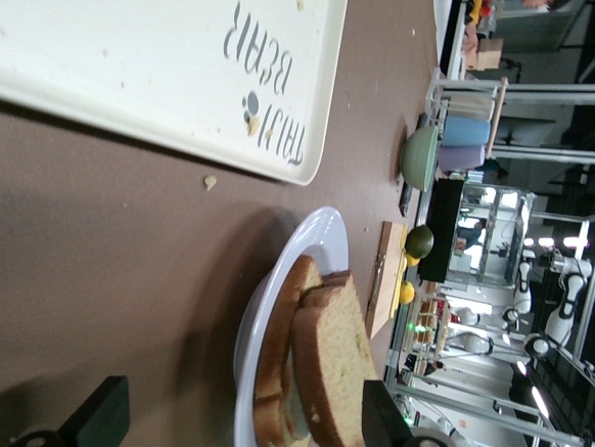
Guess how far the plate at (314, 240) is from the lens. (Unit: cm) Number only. 30.8
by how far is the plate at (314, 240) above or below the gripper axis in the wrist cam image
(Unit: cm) 5.6 up
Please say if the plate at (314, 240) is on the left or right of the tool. right
